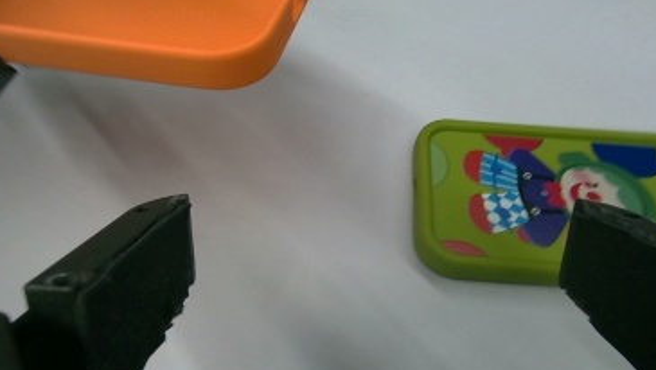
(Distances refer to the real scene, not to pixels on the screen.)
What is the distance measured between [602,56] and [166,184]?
25.4 cm

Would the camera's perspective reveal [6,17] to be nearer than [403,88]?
Yes

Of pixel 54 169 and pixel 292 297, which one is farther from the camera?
pixel 54 169

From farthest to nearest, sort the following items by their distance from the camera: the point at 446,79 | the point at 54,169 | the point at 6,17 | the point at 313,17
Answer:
the point at 313,17 → the point at 446,79 → the point at 54,169 → the point at 6,17

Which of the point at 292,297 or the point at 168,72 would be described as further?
the point at 292,297

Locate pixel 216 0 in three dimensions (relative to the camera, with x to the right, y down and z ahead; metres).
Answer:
(-0.040, -0.066, 0.139)

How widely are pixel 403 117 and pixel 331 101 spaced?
0.040 m

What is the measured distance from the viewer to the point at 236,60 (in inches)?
4.01

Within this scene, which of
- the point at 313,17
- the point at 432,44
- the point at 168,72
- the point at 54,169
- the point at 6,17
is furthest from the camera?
the point at 313,17

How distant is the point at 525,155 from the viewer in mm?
173

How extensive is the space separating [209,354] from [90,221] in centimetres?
8.3

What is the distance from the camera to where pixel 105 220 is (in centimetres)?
17.4

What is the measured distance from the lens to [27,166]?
0.193m

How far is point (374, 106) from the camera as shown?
208 mm

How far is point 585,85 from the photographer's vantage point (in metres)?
0.212

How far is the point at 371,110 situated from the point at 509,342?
0.125 metres

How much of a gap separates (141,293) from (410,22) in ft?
0.786

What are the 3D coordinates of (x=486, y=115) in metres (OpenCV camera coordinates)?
(0.083, -0.036, 0.201)

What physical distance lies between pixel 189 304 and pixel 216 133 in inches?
3.46

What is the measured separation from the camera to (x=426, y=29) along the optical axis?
24.7cm

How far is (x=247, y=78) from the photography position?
106 millimetres

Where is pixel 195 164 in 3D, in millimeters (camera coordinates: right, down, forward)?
(-64, -10, 191)

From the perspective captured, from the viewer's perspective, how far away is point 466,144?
178 mm
